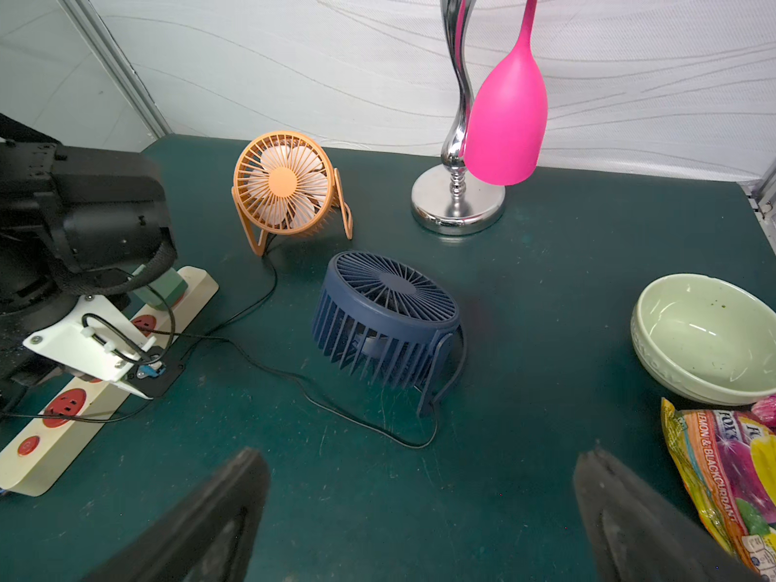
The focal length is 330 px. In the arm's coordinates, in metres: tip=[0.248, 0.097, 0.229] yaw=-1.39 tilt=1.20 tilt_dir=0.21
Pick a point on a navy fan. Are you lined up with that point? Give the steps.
Navy fan: pixel (387, 314)
Where the gripper would land if lowered vertically: (438, 553)
Error right in the picture ≈ -0.030 m
Error up in the picture ≈ 0.124 m
Picture right, in the arm's axes = (cos(yaw), sin(yaw)) = (cos(-1.39), sin(-1.39)) = (0.180, -0.984)
Picture up, in the arm's axes = (-sin(yaw), cos(yaw)) = (0.984, 0.180)
Move = error right × picture right + error up × picture up = -0.030 × (0.180, -0.984) + 0.124 × (0.984, 0.180) = (0.117, 0.052) m
Goal = tip + move = (0.248, 0.097) + (0.117, 0.052) = (0.365, 0.149) m
Distance to move = √(0.117² + 0.052²) = 0.128 m
Lined up (within 0.02 m)? 0.128 ≥ 0.02, so no
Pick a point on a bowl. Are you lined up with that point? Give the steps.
Bowl: pixel (716, 336)
Where the gripper would land if lowered vertically: (438, 553)
Error right in the picture ≈ 0.279 m
Error up in the picture ≈ 0.156 m
Picture right, in the arm's axes = (cos(yaw), sin(yaw)) = (cos(-1.39), sin(-1.39)) = (0.180, -0.984)
Picture up, in the arm's axes = (-sin(yaw), cos(yaw)) = (0.984, 0.180)
Move = error right × picture right + error up × picture up = 0.279 × (0.180, -0.984) + 0.156 × (0.984, 0.180) = (0.204, -0.246) m
Goal = tip + move = (0.248, 0.097) + (0.204, -0.246) = (0.452, -0.149) m
Distance to move = √(0.204² + (-0.246)²) = 0.320 m
Lined up (within 0.02 m)? 0.320 ≥ 0.02, so no
